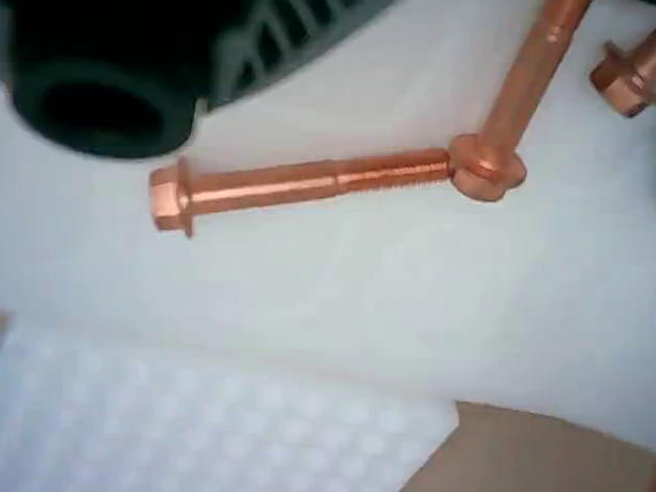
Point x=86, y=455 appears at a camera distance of 7.3 inches.
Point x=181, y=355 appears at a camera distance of 6.8 inches.
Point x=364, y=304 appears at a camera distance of 6.7 inches.
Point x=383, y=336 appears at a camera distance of 7.0 inches.
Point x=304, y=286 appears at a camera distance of 6.5 inches.
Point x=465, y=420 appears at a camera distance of 7.6 inches.
